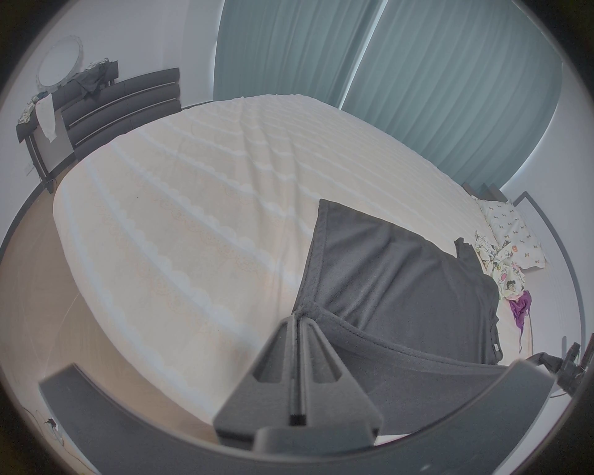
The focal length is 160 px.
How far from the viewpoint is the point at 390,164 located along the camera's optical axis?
0.502m

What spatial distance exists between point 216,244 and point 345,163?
361 mm

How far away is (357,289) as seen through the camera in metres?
0.183

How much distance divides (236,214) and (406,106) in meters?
1.634

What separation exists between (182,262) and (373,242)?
0.261m

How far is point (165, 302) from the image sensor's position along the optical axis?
0.126m

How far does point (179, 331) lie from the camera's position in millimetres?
117

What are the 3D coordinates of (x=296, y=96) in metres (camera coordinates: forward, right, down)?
(0.879, 0.004, -0.967)

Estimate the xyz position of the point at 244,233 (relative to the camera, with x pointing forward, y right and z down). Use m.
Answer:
(0.196, -0.064, -0.005)

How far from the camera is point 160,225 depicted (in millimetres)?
168

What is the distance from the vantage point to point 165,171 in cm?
22.0

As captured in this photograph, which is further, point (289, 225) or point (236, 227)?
point (289, 225)

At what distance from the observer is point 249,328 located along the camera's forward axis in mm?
138

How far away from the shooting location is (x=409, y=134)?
1.088 m

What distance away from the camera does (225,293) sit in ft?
0.494

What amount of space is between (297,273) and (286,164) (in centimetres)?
22.3

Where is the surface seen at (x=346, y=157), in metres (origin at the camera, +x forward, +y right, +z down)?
(0.410, 0.141, -0.222)

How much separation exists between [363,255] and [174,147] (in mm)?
421

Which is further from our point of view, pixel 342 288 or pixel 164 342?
pixel 342 288

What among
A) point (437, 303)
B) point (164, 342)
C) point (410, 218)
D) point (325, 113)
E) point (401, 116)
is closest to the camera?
point (164, 342)

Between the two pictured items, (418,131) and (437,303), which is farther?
(418,131)

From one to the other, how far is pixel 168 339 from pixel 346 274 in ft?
0.675

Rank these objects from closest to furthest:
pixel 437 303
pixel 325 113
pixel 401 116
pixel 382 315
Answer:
1. pixel 382 315
2. pixel 437 303
3. pixel 325 113
4. pixel 401 116
